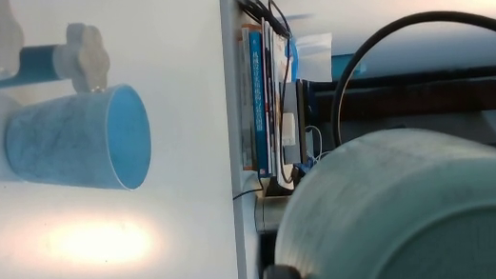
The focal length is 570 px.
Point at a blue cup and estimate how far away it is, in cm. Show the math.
Location: (82, 139)
Opposite edges: (6, 137), (149, 137)
Size in pixels = 149 - 6 = 143 px
Actual size ≈ 11.0 cm
Depth = focal length × actual size / size in pixels = 570 × 11.0 / 143 = 43.8 cm
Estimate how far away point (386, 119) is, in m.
2.98
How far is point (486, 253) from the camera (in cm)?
9.2
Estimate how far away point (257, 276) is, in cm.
119.4
